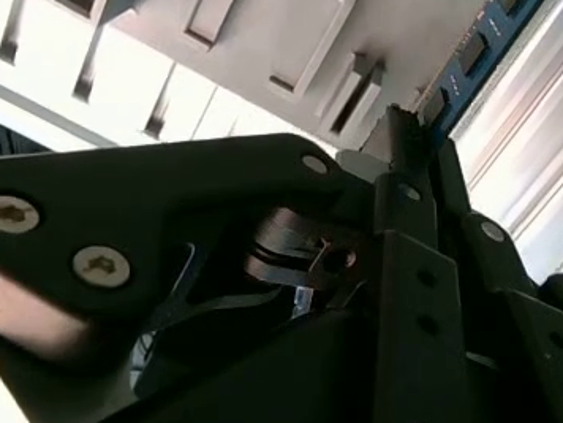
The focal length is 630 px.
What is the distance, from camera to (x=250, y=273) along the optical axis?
114 mm

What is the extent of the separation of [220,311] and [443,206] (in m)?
0.056

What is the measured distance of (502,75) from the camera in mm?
291

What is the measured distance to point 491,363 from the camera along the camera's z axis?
3.73 inches

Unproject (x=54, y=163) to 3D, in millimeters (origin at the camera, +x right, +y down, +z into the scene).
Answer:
(-31, -7, 92)

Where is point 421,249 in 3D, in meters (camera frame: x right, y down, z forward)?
(0.023, 0.006, 0.101)

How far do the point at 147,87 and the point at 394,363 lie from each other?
27.9cm

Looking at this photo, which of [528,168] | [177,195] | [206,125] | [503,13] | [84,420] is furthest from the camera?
[206,125]

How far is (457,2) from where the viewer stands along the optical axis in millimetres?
273

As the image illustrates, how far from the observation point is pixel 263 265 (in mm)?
114

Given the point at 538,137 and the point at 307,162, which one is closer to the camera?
the point at 307,162

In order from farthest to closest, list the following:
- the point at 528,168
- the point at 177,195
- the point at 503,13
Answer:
the point at 528,168 > the point at 503,13 > the point at 177,195

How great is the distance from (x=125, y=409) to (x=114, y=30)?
0.912 feet

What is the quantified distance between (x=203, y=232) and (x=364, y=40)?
0.693 ft

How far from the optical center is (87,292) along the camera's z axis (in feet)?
0.250

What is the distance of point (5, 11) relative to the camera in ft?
1.061

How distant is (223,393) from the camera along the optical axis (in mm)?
72

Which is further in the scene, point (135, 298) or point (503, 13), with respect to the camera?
point (503, 13)

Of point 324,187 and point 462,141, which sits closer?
point 324,187

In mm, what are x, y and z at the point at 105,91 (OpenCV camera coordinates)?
(-90, -62, 336)

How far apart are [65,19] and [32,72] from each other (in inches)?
1.44

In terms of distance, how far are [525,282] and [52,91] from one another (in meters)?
0.290

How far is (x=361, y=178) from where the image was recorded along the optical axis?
131 millimetres
